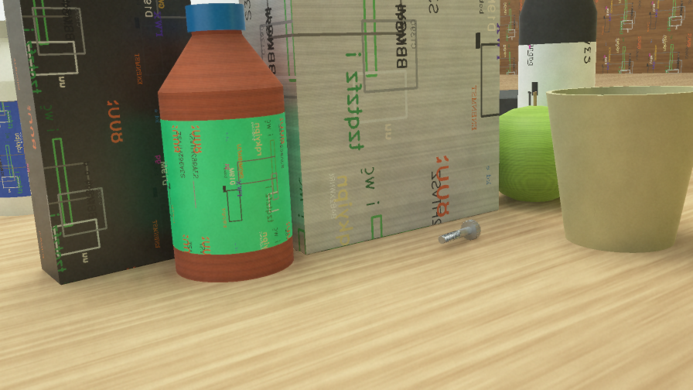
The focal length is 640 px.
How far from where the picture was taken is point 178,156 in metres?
0.33

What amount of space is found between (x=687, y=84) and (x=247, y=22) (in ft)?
5.82

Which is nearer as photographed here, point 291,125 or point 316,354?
point 316,354

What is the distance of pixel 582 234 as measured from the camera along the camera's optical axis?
0.36 m

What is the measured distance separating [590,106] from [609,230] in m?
0.07

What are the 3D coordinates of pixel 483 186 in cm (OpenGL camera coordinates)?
(9.4, 0.6, -44.5)

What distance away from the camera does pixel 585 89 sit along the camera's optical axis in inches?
15.72

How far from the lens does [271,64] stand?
37.1 cm

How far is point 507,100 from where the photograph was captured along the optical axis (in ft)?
1.99

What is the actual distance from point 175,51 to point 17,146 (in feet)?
0.71

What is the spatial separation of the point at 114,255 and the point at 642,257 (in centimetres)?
28.5

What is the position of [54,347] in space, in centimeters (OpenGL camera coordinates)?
(-11.9, -6.2, -26.3)

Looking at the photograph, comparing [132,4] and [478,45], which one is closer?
[132,4]

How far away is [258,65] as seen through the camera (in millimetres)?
331

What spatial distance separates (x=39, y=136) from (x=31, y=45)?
45 mm

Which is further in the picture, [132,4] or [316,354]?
[132,4]

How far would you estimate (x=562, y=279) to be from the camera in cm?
31.4

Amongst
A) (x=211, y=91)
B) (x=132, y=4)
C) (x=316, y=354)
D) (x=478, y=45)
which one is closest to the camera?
(x=316, y=354)

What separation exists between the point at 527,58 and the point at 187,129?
30.6 cm

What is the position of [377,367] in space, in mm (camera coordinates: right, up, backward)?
(11, -63, -233)

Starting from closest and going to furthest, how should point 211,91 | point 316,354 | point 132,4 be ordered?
point 316,354, point 211,91, point 132,4

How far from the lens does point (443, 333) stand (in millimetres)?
259

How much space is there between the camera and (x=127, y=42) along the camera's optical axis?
342mm
